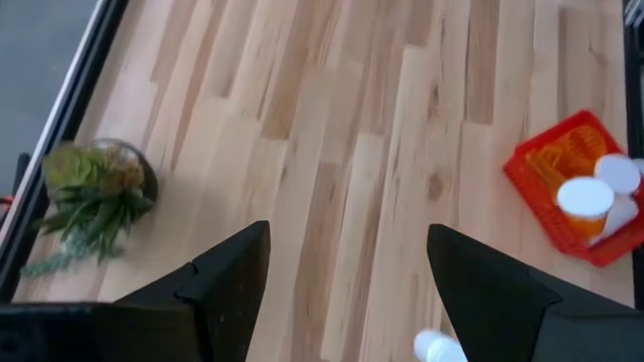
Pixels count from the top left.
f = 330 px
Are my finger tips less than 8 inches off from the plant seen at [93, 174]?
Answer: No.
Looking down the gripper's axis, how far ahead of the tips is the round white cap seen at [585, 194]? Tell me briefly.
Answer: That'd be 8.2 inches.
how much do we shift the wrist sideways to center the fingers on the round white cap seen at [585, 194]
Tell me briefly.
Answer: From here, 10.0 inches to the right.
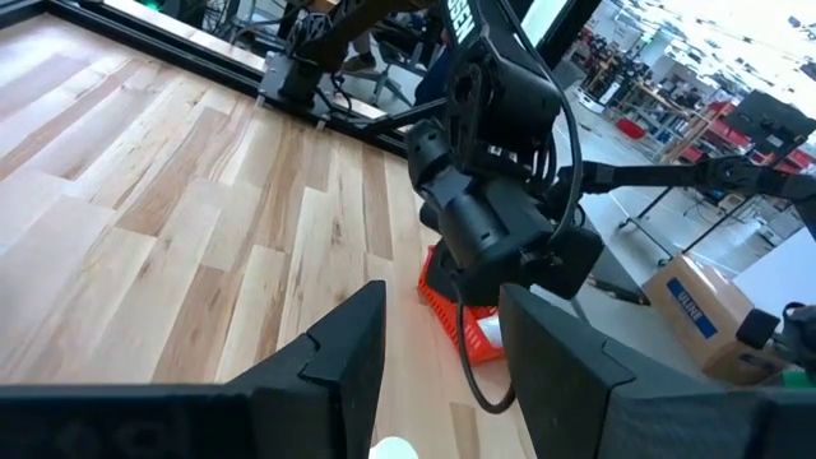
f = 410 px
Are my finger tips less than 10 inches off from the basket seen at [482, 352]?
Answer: No.
